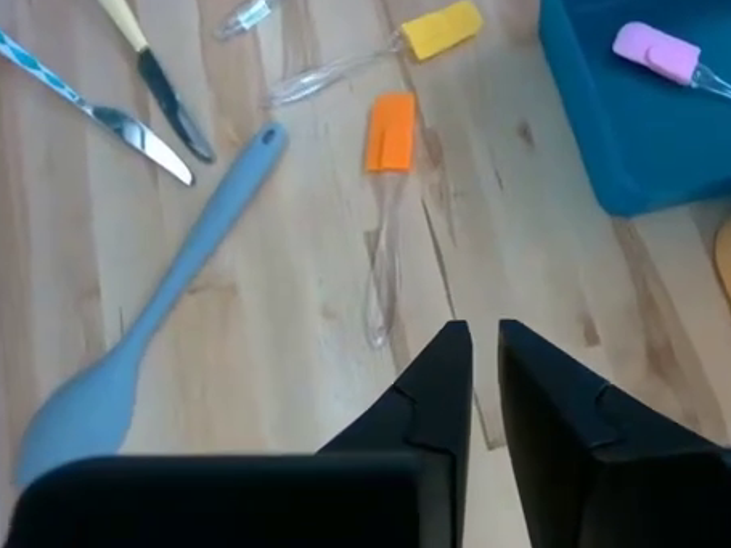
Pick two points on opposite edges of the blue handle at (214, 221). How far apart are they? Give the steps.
Actual span ≈ 17.2 cm
Edges: (132, 346), (279, 125)
Span in the image = √((279 - 132)² + (346 - 125)²) = 265 px
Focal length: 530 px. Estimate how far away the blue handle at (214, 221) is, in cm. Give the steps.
Depth = focal length · actual span / span in the image = 530 · 17.2 / 265 = 34.4 cm
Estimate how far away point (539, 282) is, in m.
0.343
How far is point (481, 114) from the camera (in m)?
0.375
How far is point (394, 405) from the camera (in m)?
0.069
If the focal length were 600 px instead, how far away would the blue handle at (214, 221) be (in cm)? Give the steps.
Depth = focal length · actual span / span in the image = 600 · 17.2 / 265 = 38.9 cm
